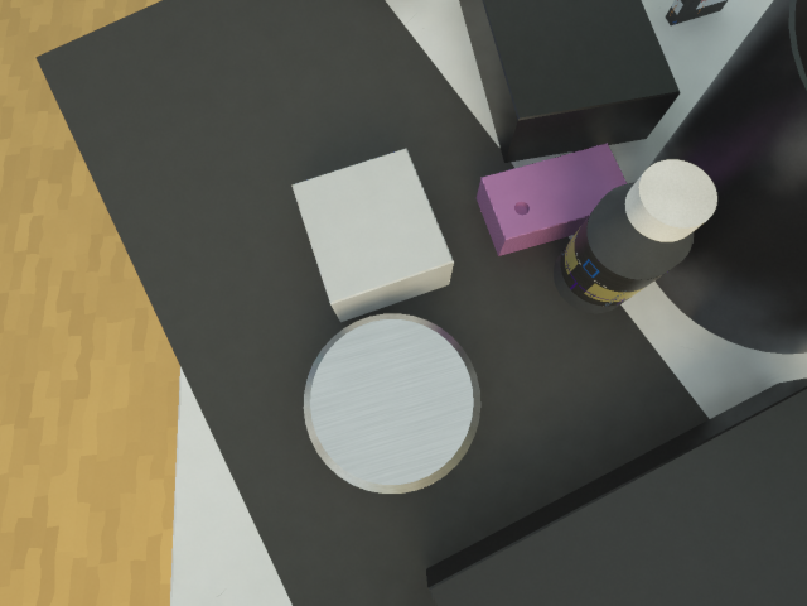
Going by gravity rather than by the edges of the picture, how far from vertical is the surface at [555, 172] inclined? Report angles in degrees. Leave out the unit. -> 90
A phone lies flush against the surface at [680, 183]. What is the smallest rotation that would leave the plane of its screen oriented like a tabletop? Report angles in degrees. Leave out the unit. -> 0
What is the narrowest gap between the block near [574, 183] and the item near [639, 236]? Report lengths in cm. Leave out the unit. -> 0.6
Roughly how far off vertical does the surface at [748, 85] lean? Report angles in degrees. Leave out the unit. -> 2
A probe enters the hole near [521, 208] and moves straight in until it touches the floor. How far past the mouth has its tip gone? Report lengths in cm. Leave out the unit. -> 0.4
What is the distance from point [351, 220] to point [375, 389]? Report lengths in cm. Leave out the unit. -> 8.9
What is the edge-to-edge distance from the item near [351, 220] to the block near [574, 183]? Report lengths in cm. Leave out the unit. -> 3.4
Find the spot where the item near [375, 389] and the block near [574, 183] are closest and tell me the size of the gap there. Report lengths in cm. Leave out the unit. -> 6.3
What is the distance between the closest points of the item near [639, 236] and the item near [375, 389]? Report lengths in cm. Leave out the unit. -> 7.1
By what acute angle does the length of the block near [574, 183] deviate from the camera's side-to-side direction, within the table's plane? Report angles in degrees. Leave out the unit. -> 16
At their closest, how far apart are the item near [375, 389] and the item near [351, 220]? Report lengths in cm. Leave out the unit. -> 1.1
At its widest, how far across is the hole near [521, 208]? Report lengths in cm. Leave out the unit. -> 0.8
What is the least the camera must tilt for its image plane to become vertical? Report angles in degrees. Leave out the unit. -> 73
